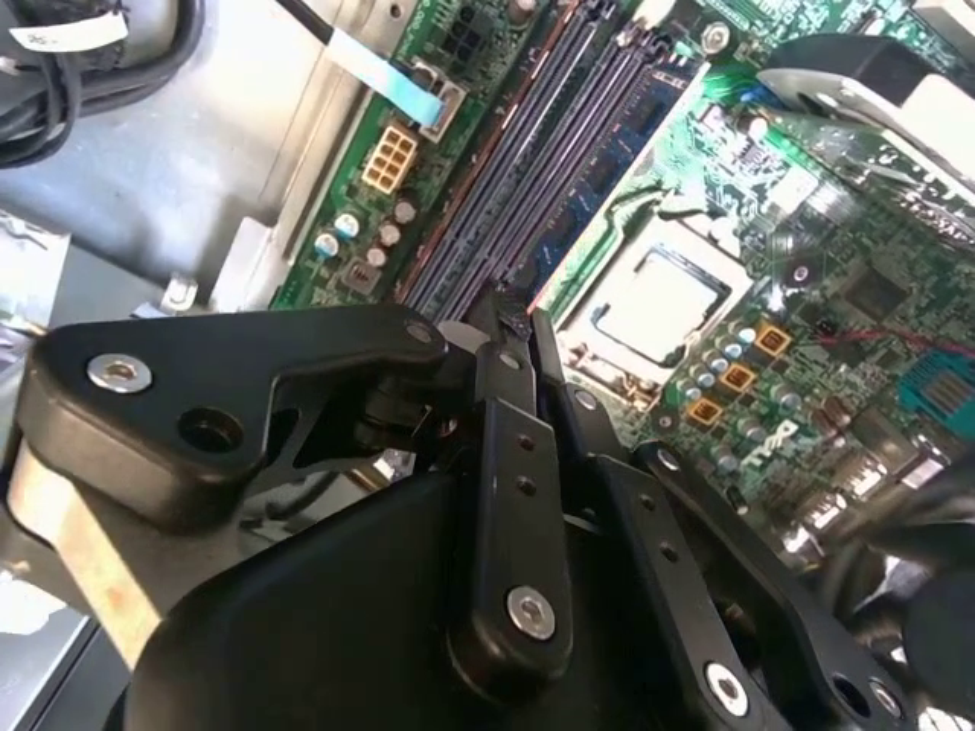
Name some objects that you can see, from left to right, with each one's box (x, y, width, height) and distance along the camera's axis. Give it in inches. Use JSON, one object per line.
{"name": "black cable bundle", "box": [0, 0, 206, 169], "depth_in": 7.2}
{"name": "green motherboard", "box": [273, 0, 702, 530], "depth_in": 8.4}

